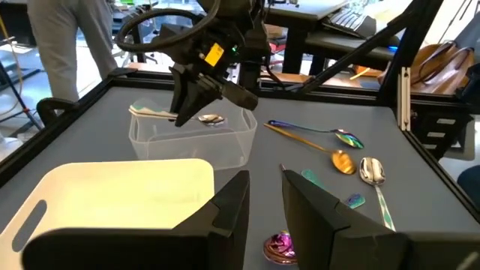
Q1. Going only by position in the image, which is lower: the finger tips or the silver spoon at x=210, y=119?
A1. the finger tips

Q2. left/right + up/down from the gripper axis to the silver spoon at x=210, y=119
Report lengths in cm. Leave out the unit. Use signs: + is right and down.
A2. [-7.6, 7.9]

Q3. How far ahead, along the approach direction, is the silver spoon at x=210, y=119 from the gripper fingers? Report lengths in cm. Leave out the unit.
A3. 37.8

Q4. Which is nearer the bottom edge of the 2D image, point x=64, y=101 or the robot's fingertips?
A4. the robot's fingertips

